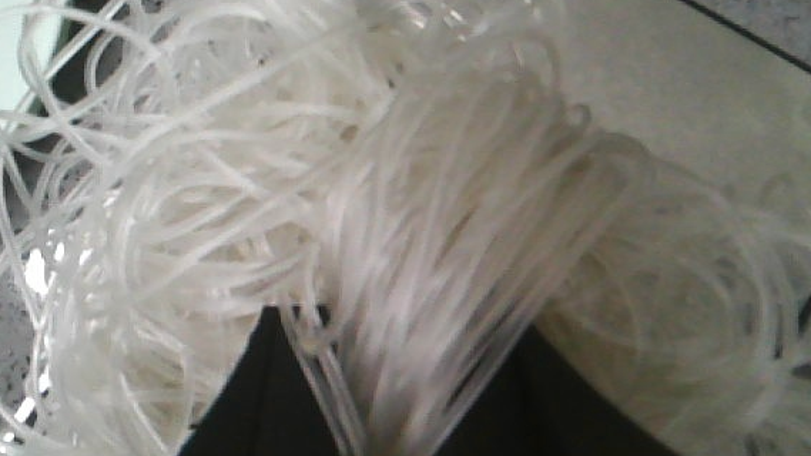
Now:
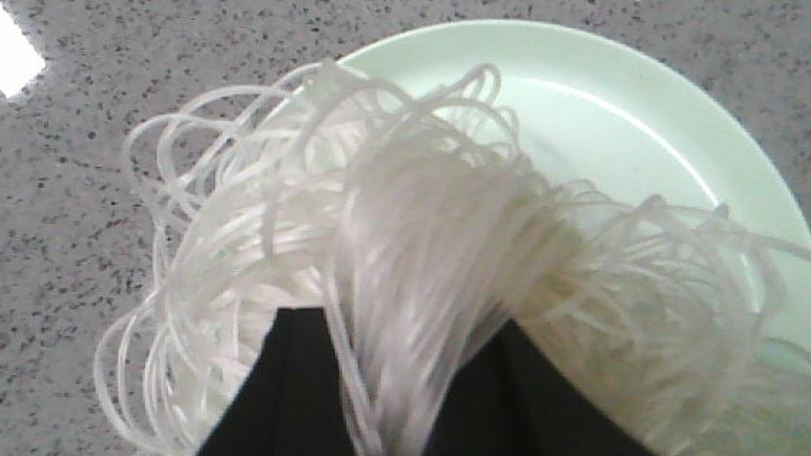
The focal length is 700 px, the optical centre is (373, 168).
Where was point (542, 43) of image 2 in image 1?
out of view
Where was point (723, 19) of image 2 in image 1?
out of view
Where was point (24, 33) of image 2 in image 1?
out of view
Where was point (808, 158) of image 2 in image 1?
out of view
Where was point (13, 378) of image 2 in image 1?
out of view
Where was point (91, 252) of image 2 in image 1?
out of view
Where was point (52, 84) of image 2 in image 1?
out of view
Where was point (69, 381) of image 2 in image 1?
out of view
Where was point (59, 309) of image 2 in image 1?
out of view
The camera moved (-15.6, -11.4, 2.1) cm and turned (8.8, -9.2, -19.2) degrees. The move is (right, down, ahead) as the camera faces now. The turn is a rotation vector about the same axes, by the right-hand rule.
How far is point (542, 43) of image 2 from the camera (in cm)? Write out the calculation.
In image 1: out of view, so can't triangulate
Depth ≈ 22.7 cm
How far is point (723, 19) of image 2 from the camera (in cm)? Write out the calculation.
In image 1: out of view, so can't triangulate
Depth ≈ 24.0 cm
